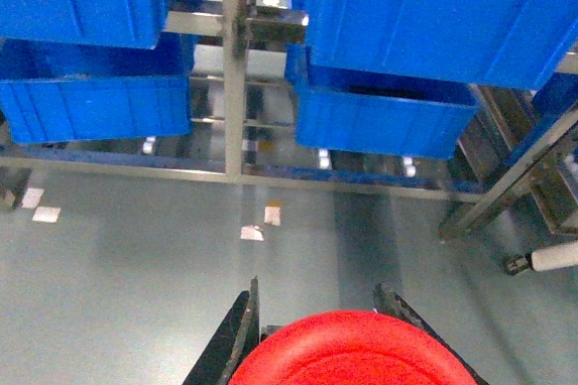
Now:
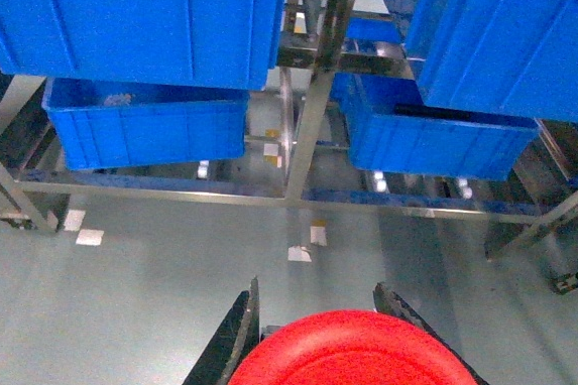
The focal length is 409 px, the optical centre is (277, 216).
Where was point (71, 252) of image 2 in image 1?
[27, 229]
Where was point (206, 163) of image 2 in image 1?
[152, 139]
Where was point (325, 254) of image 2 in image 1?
[278, 233]
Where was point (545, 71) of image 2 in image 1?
[418, 28]
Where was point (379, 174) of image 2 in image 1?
[325, 152]
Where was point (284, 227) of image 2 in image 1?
[239, 206]
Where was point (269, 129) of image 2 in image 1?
hidden
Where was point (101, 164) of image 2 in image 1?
[46, 138]
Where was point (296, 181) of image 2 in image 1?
[233, 155]
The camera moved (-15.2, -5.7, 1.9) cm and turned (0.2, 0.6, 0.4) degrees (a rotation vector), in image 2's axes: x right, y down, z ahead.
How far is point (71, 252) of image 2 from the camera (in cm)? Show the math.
Same point in image 1: (27, 229)
Lens distortion: small
Corrected for the turn = (27, 229) rotated by (-0.2, -0.6, -0.4) degrees = (21, 232)
Shift in x = 21 − 71 = -50 px
Pixels from centre = 21 − 277 = -256 px
Depth = (focal length × move right − pixels from centre × move ahead) ÷ shift = (409 × (-15.2) − (-256) × 1.9) ÷ (-50) = (-6216.8 − (-486.4)) ÷ (-50) = -5730.4 ÷ (-50) = 114.6 cm
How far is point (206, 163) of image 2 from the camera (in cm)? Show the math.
Same point in image 1: (152, 139)
Lens distortion: small
Corrected for the turn = (152, 139) rotated by (-0.2, -0.6, -0.4) degrees = (147, 141)
Shift in x = 147 − 206 = -59 px
Pixels from centre = 147 − 277 = -130 px
Depth = (focal length × move right − pixels from centre × move ahead) ÷ shift = (409 × (-15.2) − (-130) × 1.9) ÷ (-59) = (-6216.8 − (-247)) ÷ (-59) = -5969.8 ÷ (-59) = 101.2 cm
